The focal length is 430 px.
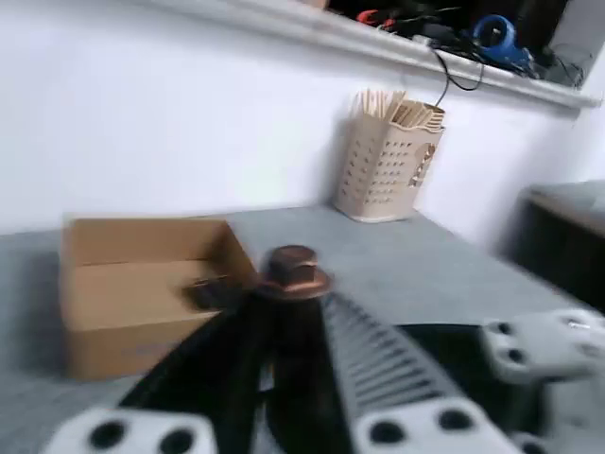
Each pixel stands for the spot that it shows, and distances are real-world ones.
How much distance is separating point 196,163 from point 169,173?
0.04 meters

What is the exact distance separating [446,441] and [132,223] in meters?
0.44

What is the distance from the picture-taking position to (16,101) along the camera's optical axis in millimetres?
431

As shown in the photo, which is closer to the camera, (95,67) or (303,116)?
(95,67)

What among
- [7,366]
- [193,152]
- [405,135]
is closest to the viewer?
[7,366]

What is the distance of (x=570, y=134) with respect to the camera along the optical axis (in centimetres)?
111.6

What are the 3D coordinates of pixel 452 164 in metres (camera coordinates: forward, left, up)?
(0.886, -0.311, 0.129)

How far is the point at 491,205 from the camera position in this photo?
106.7 centimetres

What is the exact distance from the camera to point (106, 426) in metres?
0.08

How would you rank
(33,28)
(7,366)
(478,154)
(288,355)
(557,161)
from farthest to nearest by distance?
(557,161)
(478,154)
(33,28)
(7,366)
(288,355)

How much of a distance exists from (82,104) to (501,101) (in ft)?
2.52

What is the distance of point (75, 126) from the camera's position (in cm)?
47.3

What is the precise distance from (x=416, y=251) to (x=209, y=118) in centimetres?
36.5

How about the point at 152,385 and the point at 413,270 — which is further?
the point at 413,270

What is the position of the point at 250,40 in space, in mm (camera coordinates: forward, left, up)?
(531, 65, 231)

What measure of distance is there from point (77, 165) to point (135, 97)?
0.10 metres

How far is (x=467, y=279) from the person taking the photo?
2.042ft

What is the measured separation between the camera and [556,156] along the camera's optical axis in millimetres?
1131

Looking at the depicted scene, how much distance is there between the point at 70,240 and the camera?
42.8cm

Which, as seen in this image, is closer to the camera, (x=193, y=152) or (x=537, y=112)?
(x=193, y=152)

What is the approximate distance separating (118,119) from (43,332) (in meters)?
0.25

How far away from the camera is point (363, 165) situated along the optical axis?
0.69m

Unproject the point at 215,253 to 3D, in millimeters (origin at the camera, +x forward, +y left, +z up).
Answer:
(520, 107, -34)
